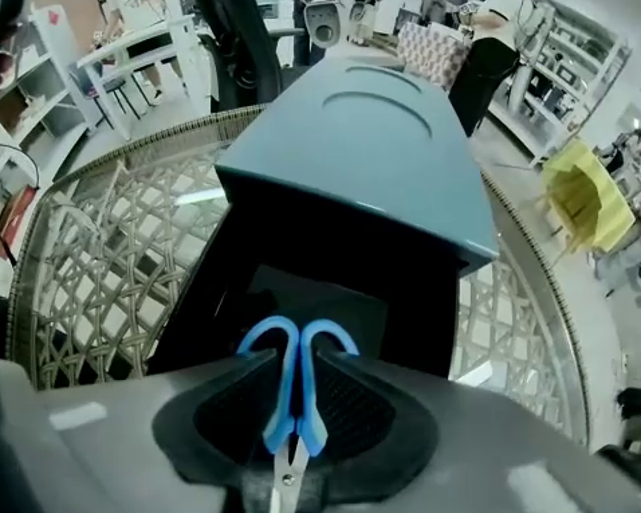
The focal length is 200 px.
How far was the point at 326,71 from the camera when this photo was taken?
151 millimetres

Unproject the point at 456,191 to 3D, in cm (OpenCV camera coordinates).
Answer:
(8.0, -3.7, 10.4)

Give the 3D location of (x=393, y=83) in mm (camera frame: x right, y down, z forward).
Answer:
(77, -169, 160)

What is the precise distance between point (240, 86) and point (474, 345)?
2.413 feet

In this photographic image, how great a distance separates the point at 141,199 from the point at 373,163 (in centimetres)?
24.2

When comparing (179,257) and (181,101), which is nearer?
(179,257)

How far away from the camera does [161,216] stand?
0.549 ft

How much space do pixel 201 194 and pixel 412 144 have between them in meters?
0.193

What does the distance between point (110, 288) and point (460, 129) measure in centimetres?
35.0

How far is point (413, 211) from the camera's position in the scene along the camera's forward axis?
0.308ft

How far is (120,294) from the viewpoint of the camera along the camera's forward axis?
133 mm

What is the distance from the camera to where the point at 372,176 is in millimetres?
99

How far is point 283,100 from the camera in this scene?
0.391ft

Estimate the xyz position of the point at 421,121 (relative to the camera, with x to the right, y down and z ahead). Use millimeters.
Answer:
(82, -104, 134)

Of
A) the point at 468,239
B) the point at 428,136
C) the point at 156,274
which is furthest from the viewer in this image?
the point at 156,274

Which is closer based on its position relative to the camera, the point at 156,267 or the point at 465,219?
the point at 465,219

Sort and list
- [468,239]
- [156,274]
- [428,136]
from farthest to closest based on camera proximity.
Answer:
[156,274] → [428,136] → [468,239]

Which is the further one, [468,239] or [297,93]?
[297,93]

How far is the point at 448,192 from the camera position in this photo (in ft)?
0.337

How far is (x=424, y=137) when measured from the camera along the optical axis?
0.123 metres

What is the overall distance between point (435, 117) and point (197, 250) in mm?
236

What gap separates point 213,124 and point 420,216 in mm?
259

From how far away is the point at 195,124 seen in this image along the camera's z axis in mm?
200
